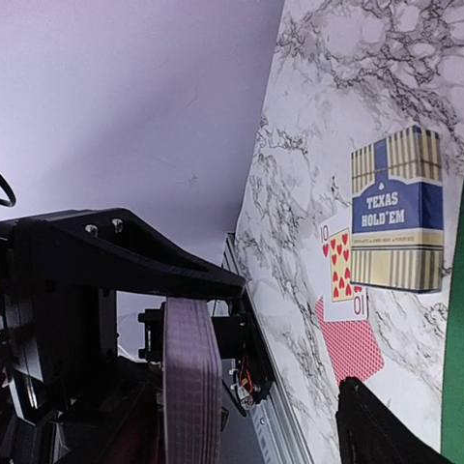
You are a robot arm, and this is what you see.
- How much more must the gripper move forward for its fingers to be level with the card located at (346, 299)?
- Around 136mm
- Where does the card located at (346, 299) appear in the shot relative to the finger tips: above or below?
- Above
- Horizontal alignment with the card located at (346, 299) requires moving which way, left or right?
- Right
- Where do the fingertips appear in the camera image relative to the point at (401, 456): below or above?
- Above
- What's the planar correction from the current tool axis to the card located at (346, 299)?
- Right by 78mm, down by 69mm
